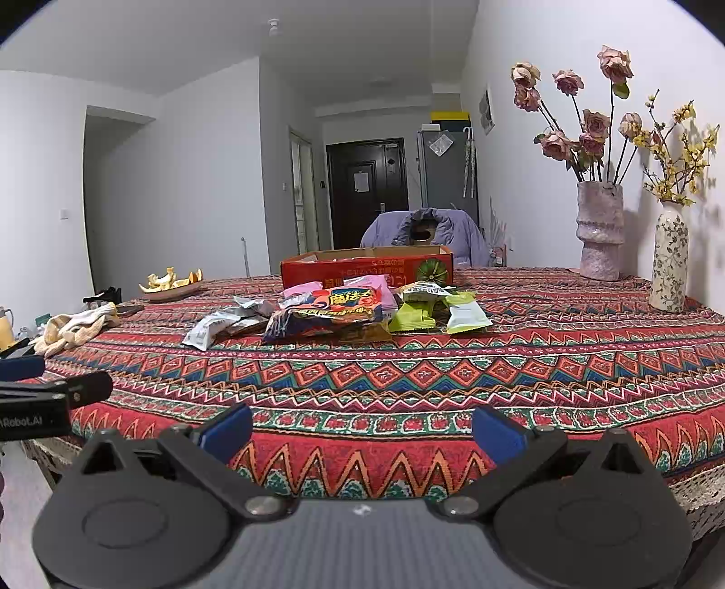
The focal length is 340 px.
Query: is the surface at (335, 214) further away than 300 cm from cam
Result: Yes
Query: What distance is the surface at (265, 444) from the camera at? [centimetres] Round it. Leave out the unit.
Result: 21
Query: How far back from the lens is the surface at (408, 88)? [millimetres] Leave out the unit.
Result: 3609
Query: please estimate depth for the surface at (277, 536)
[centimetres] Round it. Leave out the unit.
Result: 5
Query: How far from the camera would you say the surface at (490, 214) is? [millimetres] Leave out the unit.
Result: 2561
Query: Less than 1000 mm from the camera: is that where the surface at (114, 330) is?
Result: Yes
